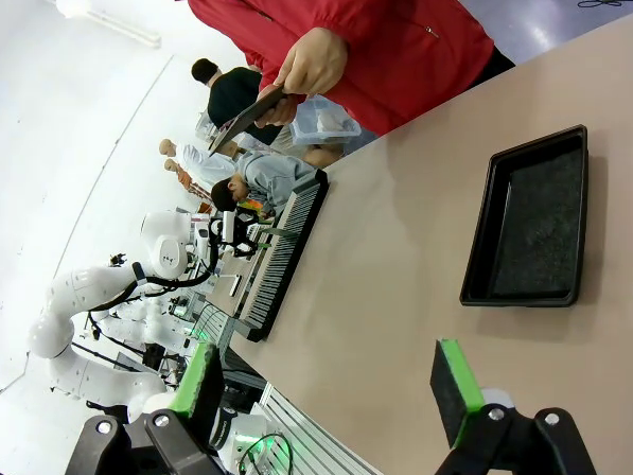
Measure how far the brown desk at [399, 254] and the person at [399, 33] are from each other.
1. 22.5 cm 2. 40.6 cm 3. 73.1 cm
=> 2
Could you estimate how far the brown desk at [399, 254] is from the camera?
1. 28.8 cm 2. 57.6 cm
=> 2
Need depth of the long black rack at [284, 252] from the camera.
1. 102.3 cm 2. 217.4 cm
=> 1
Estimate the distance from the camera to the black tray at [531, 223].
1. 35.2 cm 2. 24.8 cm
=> 1
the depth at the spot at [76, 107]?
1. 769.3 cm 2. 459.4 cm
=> 2
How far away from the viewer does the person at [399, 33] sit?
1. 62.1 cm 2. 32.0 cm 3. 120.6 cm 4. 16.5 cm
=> 1
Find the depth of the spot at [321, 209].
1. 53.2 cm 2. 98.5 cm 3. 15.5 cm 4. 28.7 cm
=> 2
